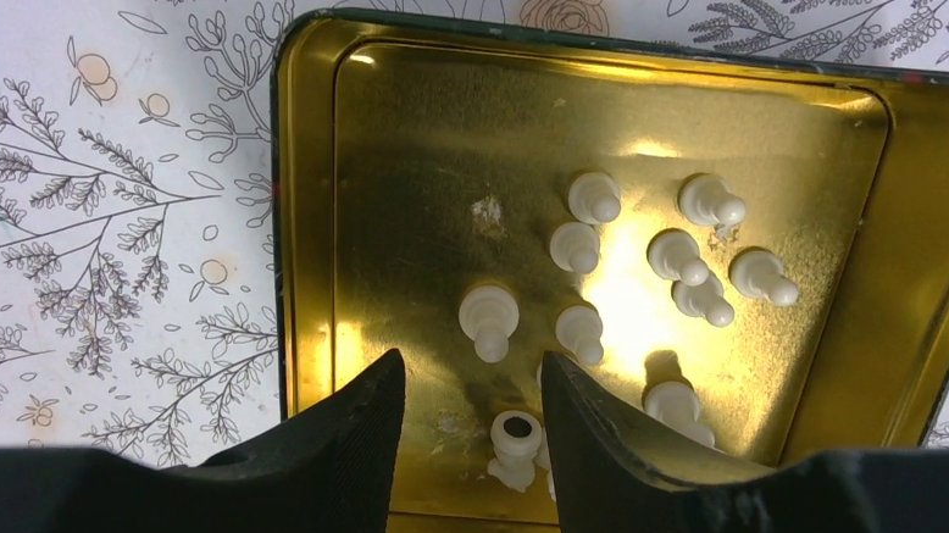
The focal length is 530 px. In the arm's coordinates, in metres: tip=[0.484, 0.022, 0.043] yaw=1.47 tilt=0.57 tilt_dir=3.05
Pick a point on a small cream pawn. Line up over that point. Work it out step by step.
Small cream pawn: at (758, 268)
Going straight down, the gripper lands at: (475, 333)
Offset right in the picture: about 0.089 m
Offset up in the picture: about 0.021 m
Picture right, in the arm's axes = (cos(yaw), sin(yaw)) = (cos(1.47), sin(1.47)) = (0.101, 0.995)
Picture up, in the arm's axes = (-sin(yaw), cos(yaw)) = (-0.995, 0.101)
Move = offset right * picture right + offset up * picture up = 0.089 * (0.101, 0.995) + 0.021 * (-0.995, 0.101) = (-0.012, 0.091) m
Target = tip + move = (0.484, 0.022) + (-0.012, 0.091) = (0.472, 0.113) m
Distance to move = sqrt((-0.012)^2 + 0.091^2) = 0.092 m
Already lined up (within 0.02 m)? 0.092 >= 0.02, so no
